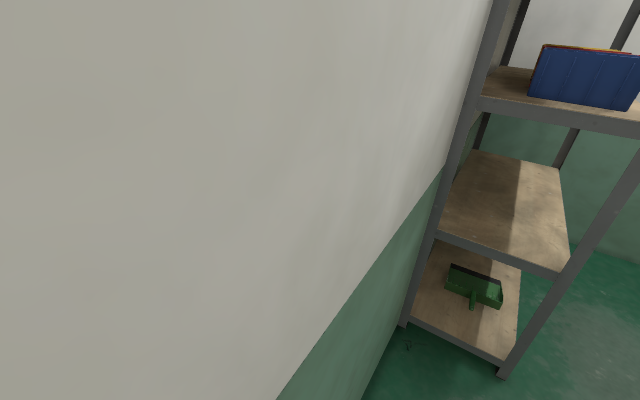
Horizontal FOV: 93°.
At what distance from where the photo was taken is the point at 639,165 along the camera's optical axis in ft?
2.439

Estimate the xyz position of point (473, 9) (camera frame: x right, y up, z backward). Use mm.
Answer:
(305, 379, -609)

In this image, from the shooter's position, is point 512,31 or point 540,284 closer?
point 512,31

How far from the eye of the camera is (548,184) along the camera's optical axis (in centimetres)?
148.2

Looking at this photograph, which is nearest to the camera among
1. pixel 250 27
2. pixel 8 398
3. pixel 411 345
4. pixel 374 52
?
pixel 8 398

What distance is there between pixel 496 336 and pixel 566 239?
485 millimetres

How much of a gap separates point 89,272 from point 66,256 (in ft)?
0.042

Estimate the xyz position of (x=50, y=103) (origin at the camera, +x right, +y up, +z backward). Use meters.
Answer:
(-0.087, 0.031, -0.098)

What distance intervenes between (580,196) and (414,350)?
59.88 inches

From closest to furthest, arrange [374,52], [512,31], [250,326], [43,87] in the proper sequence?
[43,87] < [250,326] < [374,52] < [512,31]

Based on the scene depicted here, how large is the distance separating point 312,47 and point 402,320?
1.387m

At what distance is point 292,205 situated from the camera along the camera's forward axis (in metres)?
0.251

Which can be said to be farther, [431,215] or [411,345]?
[411,345]

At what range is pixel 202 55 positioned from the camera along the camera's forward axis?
13.9 centimetres

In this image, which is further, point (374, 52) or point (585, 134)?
point (585, 134)

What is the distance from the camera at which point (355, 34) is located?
248mm

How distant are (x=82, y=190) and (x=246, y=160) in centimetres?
8.7

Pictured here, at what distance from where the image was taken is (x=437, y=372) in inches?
48.36

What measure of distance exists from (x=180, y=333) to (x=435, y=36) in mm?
481

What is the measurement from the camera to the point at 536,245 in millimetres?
1053

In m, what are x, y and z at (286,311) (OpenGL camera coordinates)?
(-0.034, -0.112, -0.309)

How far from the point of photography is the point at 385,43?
304 millimetres

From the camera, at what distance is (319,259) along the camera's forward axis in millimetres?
339
